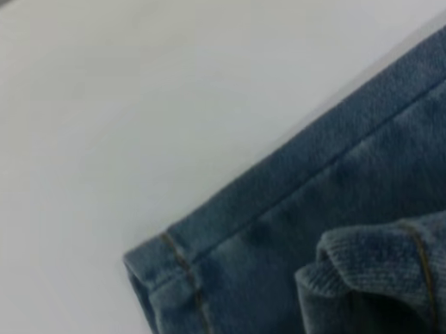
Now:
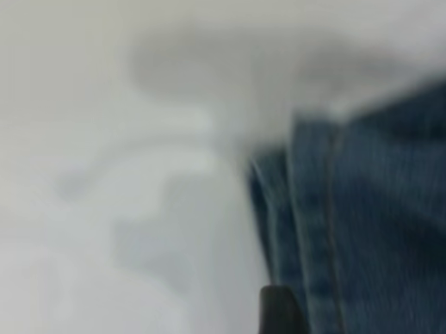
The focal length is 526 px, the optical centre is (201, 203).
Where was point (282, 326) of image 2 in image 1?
on the gripper
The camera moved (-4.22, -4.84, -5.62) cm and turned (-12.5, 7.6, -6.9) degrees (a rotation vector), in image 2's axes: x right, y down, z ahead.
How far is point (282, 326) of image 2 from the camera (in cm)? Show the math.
In image 1: it moves with the camera, so can't triangulate
Estimated depth ≈ 10.4 cm
